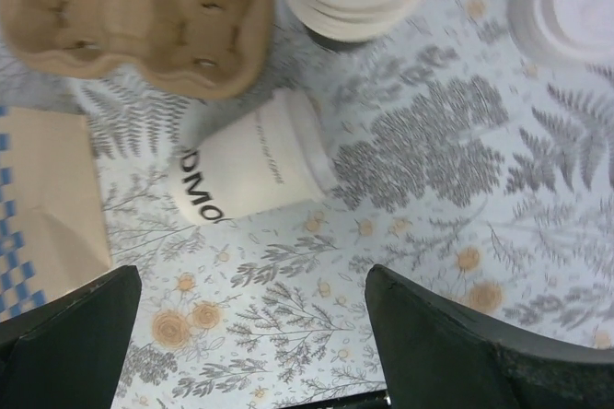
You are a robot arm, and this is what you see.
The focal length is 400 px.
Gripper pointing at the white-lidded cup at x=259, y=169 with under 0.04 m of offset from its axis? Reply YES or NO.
NO
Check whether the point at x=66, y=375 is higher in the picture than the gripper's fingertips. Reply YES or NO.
NO
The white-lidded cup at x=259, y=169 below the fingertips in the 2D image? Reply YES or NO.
NO
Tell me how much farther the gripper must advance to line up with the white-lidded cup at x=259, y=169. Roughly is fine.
13 cm
